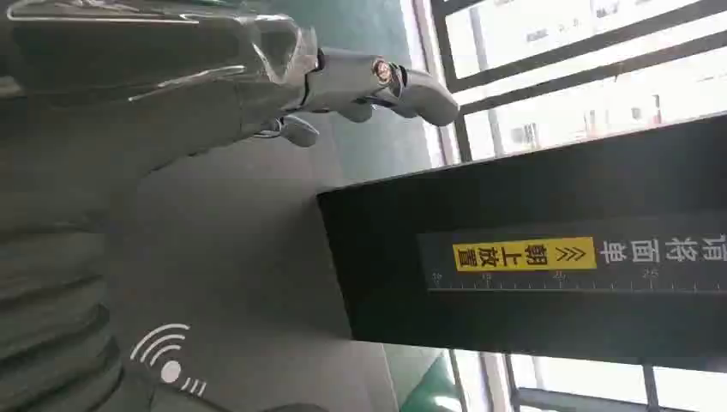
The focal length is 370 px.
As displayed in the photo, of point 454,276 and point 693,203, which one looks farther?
point 454,276

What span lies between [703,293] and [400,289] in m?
0.154

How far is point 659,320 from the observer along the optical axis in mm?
175

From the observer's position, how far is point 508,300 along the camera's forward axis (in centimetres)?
21.0

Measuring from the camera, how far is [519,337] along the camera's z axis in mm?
211

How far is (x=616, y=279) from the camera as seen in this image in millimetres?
181

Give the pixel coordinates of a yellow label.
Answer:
(525, 254)

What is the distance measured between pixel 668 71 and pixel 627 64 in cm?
8.6

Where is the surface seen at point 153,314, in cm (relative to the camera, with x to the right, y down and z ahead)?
(-9.7, 4.8, 16.3)

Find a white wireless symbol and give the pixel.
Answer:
[171, 372]

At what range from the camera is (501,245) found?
0.677 feet

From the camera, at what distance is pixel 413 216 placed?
0.231 metres

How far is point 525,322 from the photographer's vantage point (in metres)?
0.207

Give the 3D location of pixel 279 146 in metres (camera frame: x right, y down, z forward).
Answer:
(-0.061, -0.042, 0.249)

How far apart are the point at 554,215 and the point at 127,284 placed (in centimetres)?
20.5

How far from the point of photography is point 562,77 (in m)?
0.995

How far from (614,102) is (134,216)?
3.587 feet
